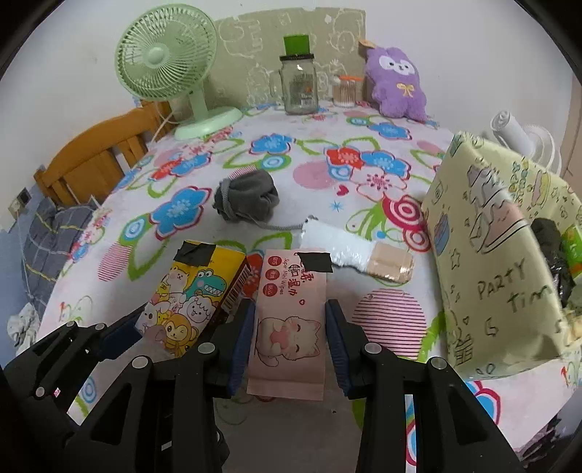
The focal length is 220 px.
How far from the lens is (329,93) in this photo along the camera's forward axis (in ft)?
1.62

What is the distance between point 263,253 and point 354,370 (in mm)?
137

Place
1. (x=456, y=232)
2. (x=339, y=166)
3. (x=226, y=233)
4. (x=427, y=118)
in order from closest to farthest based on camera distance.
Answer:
(x=456, y=232) → (x=226, y=233) → (x=339, y=166) → (x=427, y=118)

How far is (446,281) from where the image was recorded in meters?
0.13

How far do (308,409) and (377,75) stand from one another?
59.2 cm

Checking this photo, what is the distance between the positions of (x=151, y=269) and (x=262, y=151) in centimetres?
23.3

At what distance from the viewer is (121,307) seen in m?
0.17

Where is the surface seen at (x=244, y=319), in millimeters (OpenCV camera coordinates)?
(-22, 34, 106)

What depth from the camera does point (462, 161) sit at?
10.9 centimetres

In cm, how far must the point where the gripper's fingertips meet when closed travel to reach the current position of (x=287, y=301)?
1.0

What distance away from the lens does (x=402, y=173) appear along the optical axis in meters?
0.25

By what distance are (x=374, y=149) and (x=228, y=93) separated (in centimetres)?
45.4

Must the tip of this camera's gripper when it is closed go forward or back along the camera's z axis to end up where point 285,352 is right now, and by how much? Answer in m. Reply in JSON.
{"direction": "back", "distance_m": 0.020}

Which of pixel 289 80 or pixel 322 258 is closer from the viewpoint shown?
pixel 322 258

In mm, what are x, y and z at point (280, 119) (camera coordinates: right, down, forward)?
(-17, -273, 416)

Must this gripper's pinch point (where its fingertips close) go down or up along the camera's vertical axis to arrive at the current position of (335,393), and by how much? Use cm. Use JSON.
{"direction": "down", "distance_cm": 5.3}

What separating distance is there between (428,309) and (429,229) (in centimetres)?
7.6

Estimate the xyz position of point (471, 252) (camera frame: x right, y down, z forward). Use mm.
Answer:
(107, 2, 100)

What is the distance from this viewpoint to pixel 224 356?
0.08m

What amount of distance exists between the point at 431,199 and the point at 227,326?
186 millimetres

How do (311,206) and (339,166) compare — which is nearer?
(311,206)

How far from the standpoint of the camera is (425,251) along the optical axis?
0.17 meters

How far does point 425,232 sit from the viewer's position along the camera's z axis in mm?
188

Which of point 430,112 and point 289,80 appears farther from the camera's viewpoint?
point 430,112

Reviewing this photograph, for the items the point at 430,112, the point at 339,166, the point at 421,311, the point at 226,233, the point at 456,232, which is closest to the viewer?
the point at 456,232

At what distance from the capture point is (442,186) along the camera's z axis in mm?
143

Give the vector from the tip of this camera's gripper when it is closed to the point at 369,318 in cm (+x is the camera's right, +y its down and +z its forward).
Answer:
(5.6, 1.2, 1.6)
